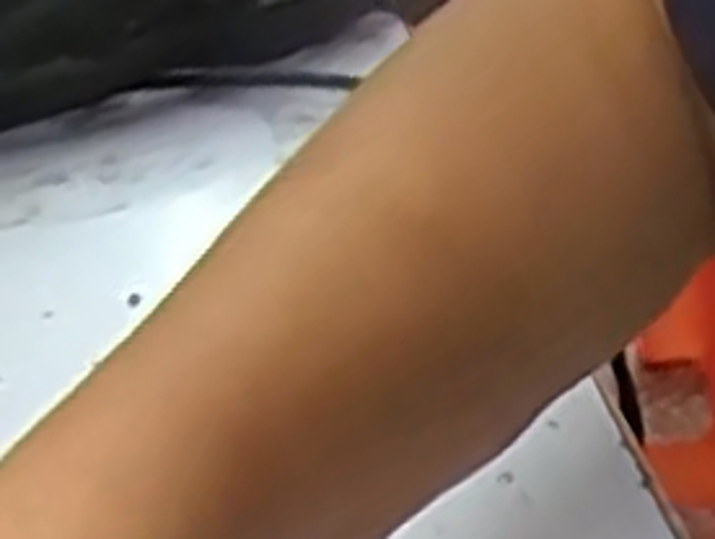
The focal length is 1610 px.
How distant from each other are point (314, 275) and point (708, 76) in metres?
0.094

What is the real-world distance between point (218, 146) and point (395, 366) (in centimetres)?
29.6

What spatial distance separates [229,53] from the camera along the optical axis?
57.9cm

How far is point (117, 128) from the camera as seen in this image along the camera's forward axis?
562 mm

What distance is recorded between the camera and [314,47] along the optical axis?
0.595m

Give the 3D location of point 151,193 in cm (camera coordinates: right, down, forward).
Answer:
(-6.7, -2.4, 52.3)

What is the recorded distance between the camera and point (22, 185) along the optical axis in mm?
534

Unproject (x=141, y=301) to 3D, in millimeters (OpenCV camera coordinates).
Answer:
(-62, 9, 464)

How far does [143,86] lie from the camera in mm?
565

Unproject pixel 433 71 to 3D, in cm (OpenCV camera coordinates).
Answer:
(1.5, -3.8, 31.5)

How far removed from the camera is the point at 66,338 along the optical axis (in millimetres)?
454

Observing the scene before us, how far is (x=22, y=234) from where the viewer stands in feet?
1.670

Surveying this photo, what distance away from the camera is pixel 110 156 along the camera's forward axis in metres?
0.544

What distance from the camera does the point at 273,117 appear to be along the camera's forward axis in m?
0.558
